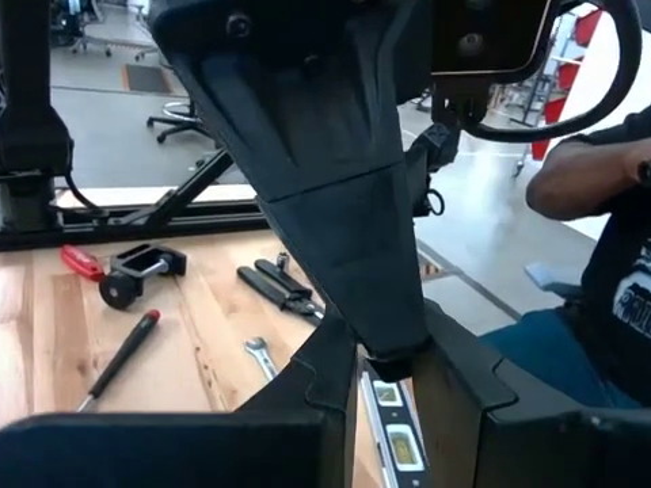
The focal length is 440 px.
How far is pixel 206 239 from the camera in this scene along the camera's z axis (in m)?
0.639

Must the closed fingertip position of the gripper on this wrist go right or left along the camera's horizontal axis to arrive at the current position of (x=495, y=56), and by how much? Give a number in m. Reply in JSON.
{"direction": "right", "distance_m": 0.043}

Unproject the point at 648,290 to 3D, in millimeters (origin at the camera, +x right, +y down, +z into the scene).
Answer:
(478, 69, 617)

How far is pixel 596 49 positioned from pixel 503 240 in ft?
5.191

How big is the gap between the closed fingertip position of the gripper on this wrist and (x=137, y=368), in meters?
0.366

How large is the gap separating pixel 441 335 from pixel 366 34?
6.3 centimetres

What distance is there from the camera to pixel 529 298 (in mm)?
2231

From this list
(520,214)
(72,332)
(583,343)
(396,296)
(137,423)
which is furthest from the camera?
(520,214)

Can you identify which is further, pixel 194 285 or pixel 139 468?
pixel 194 285

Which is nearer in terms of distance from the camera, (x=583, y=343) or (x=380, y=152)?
(x=380, y=152)

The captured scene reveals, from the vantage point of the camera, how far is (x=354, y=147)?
0.089 metres

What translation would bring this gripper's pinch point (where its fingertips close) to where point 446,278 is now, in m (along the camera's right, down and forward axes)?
(0.619, 0.160, 2.156)

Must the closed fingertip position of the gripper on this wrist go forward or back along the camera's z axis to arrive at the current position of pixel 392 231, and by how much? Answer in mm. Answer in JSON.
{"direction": "back", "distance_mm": 22}

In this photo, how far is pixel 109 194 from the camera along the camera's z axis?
2.349 ft

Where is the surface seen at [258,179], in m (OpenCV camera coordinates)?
(-0.013, -0.013, 0.089)

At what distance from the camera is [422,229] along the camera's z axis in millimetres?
2777

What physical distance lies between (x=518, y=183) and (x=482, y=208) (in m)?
1.035

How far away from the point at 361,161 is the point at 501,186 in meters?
4.198

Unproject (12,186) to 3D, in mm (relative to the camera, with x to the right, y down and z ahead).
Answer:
(-353, -65, 513)

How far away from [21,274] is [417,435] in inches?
17.85

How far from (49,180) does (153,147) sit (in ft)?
9.774

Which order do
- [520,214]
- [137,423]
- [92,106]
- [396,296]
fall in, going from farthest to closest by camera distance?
[92,106], [520,214], [396,296], [137,423]

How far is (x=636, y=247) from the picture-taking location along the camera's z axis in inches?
24.98

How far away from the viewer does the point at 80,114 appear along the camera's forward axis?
3.616m

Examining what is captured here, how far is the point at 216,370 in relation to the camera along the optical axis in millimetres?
420

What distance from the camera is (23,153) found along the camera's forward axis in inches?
19.03
